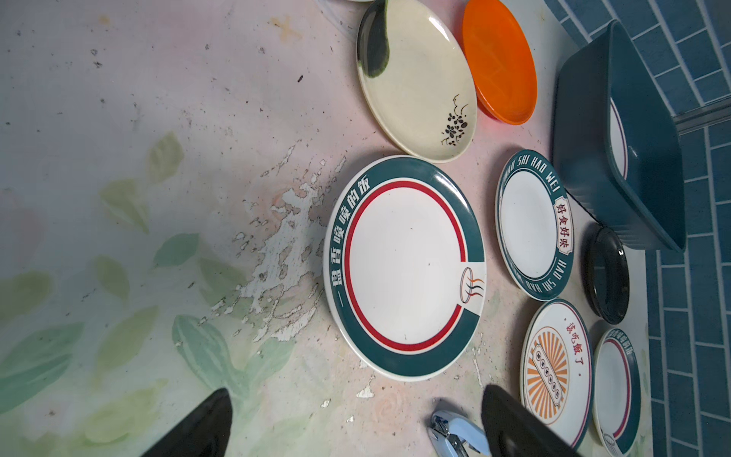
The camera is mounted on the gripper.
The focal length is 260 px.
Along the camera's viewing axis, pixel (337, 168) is 21.6 centimeters out.
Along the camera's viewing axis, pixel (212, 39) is 17.7 centimeters out.
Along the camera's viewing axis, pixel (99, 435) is 13.4 centimeters out.
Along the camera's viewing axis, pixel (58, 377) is 12.9 centimeters out.
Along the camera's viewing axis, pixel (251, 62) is 18.8 centimeters out.
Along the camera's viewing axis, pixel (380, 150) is 24.0 centimeters out.
